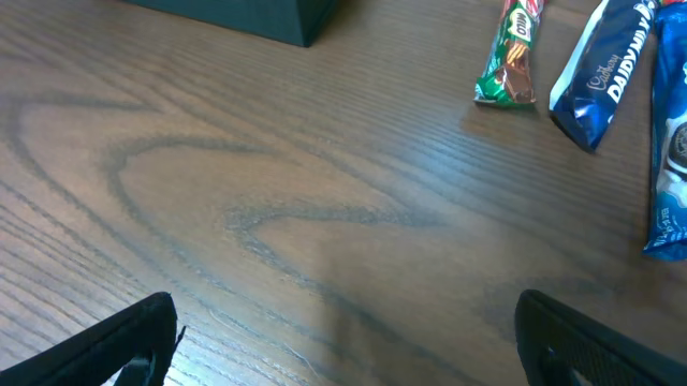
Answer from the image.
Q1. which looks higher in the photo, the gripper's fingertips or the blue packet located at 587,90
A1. the blue packet located at 587,90

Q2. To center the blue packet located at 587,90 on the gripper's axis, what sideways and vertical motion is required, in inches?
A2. 5.3 right; 1.7 up

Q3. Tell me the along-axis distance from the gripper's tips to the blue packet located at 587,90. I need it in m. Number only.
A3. 0.123

